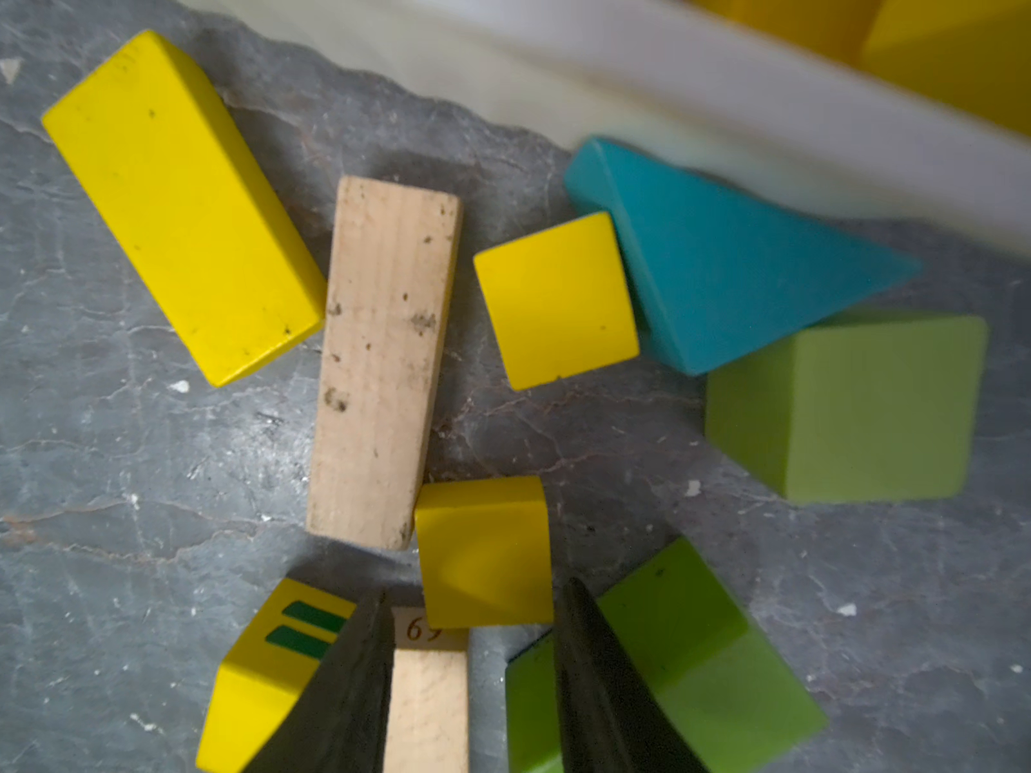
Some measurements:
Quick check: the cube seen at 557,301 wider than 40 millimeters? no
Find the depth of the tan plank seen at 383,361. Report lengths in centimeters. 9.4 centimeters
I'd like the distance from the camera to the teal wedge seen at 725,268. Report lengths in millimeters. 71 millimeters
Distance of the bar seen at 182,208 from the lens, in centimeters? 8.9 centimeters
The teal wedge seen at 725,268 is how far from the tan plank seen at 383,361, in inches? 2.6 inches
